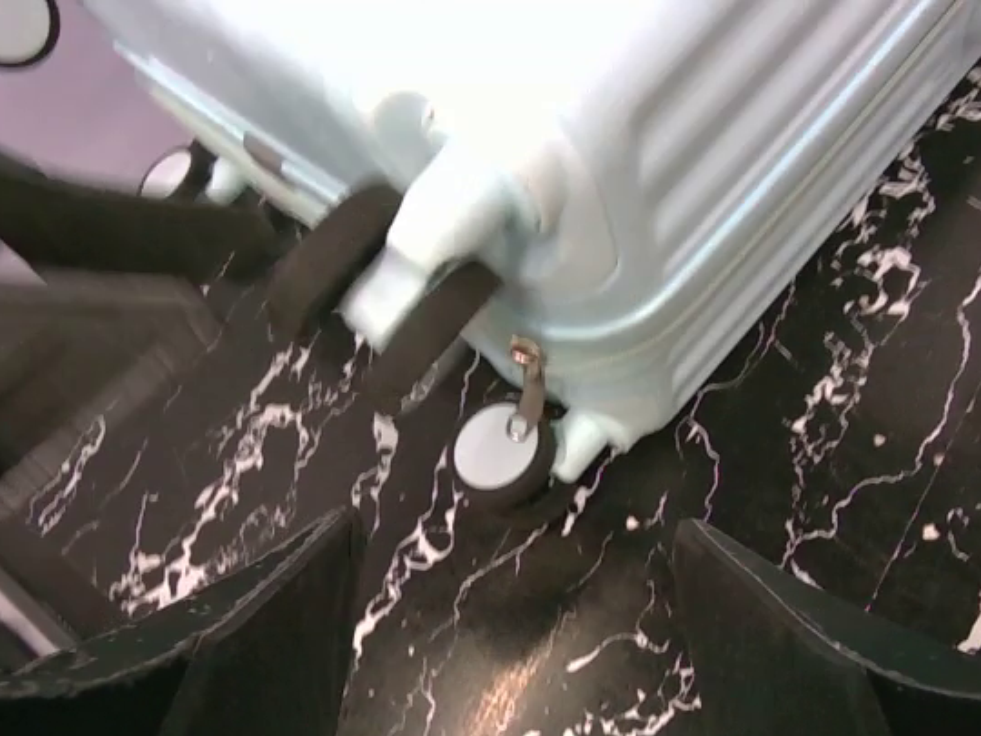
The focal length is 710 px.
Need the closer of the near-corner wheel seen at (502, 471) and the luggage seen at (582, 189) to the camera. the luggage
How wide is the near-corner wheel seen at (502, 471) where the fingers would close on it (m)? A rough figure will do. 0.05 meters
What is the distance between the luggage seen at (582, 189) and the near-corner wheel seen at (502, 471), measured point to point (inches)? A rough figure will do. 7 inches
